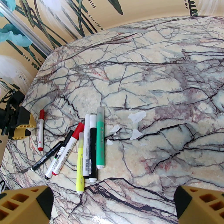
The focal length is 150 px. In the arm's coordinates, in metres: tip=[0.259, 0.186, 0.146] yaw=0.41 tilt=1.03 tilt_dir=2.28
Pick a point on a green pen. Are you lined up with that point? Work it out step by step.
Green pen: at (100, 140)
Spot straight below the gripper: (158, 182)
Gap right in the picture ~ -0.106 m
Gap up in the picture ~ 0.088 m
Picture right, in the arm's axes = (cos(yaw), sin(yaw)) = (cos(0.41), sin(0.41)) = (0.917, 0.399)
Picture up, in the arm's axes = (-sin(yaw), cos(yaw)) = (-0.399, 0.917)
Move = gap right * picture right + gap up * picture up = -0.106 * (0.917, 0.399) + 0.088 * (-0.399, 0.917) = (-0.132, 0.038) m
New position = tip + move = (0.259, 0.186) + (-0.132, 0.038) = (0.127, 0.224) m
Length of the move = sqrt((-0.132)**2 + 0.038**2) = 0.137 m
Lined up (within 0.02 m)? 0.137 >= 0.02, so no
